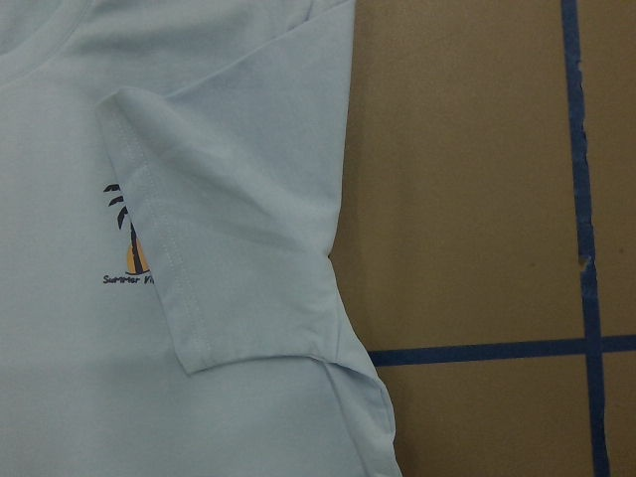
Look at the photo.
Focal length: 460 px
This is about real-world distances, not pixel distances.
Measured point to point, point (243,105) and point (313,50) are 5.5 cm apart.
The camera is separated from point (405,281) by 28.4 cm.
From the viewpoint of this photo, point (313,50) is 28.5 cm away.
The distance between the lens and point (55,298) is 28.9 cm.
Point (567,127) sits 28.4 cm from the camera.
The real-world distance between point (55,298) and point (192,191) is approximately 11.0 cm.
